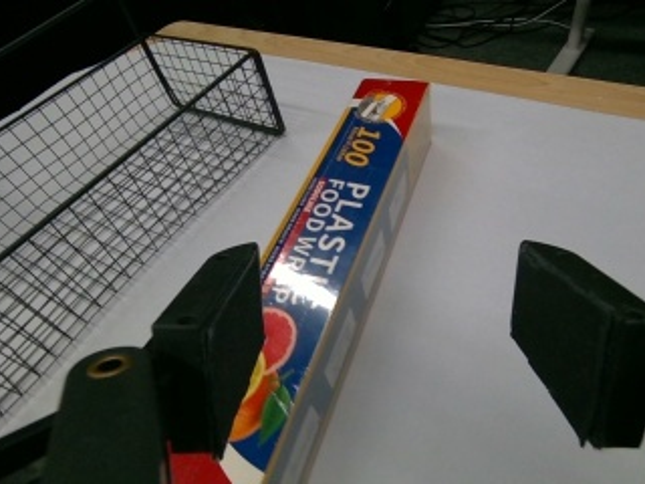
The range from the camera to the box at (345, 251) is 0.22 meters.
The Euclidean distance from the point at (1, 317) to the box at (345, 251) measures 0.23 meters.
Looking at the point at (305, 57) and the point at (613, 404), the camera sits closer to the point at (613, 404).
Out of the point at (303, 190) and the point at (589, 152), the one further from the camera is the point at (589, 152).
The range from the camera to the point at (1, 317) is 0.29 meters.
Of the two, the point at (615, 158) and the point at (103, 196), the farther is the point at (103, 196).
